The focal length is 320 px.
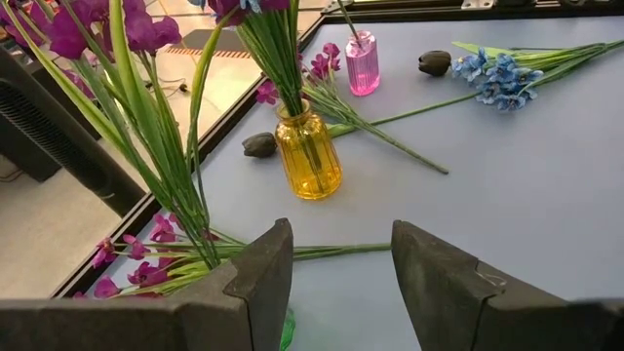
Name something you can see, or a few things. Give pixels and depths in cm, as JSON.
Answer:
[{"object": "magenta sprig", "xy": [137, 273], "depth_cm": 30.4}, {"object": "small pink vase", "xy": [361, 62], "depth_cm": 46.1}]

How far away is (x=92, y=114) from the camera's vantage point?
17.1 cm

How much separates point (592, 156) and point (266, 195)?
35.7 cm

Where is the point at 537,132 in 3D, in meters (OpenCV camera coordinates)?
(0.257, -0.053, 0.360)

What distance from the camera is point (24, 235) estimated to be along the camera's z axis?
1.776 m

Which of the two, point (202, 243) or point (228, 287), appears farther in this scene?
point (202, 243)

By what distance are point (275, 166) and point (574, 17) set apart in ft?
1.731

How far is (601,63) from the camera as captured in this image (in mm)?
408

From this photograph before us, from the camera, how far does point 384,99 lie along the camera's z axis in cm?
46.9

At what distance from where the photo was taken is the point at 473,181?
13.24 inches

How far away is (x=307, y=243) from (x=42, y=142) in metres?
1.187

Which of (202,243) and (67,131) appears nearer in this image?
(202,243)

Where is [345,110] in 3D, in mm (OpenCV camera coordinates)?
(43, -95, 444)

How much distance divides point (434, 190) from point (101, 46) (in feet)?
1.019

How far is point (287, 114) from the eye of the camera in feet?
1.044

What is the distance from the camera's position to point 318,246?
32.9 centimetres

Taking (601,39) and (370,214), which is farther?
(601,39)

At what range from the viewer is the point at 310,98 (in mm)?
477
